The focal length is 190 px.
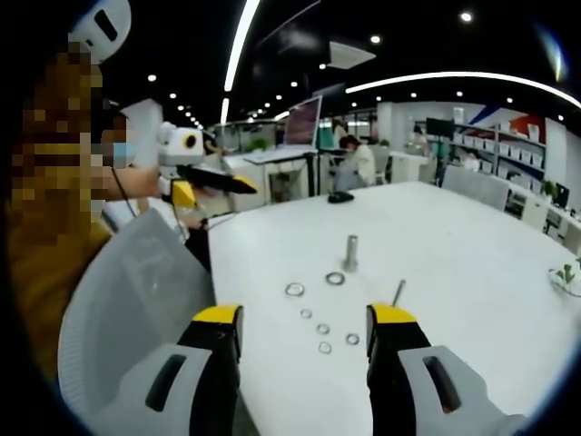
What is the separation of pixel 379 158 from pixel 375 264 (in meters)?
2.49

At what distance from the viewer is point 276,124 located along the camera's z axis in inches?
190.54

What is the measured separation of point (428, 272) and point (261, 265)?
1.088 feet

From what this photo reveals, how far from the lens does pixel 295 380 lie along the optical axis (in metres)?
0.16

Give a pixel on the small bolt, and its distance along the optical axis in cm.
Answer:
(398, 292), 22.5 cm

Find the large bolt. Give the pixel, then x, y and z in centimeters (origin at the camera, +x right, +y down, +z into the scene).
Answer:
(351,252), at (9.4, 5.3, 32.6)

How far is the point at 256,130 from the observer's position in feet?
15.62

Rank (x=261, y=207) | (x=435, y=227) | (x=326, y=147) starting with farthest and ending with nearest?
(x=326, y=147), (x=261, y=207), (x=435, y=227)

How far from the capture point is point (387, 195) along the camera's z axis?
0.76 m

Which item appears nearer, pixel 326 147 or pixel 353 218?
pixel 353 218

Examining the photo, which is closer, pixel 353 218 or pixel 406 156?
pixel 353 218

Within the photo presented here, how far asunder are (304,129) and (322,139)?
4.449ft

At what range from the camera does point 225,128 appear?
15.041ft

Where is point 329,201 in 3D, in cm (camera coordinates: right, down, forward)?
(11.4, -7.5, 68.4)

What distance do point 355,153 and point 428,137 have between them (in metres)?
2.59

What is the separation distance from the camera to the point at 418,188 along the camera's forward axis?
0.89m

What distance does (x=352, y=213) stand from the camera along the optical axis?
59.8 cm

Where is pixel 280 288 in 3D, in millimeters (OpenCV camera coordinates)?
(-31, 111, 308)

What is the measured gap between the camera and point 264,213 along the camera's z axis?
2.036 feet
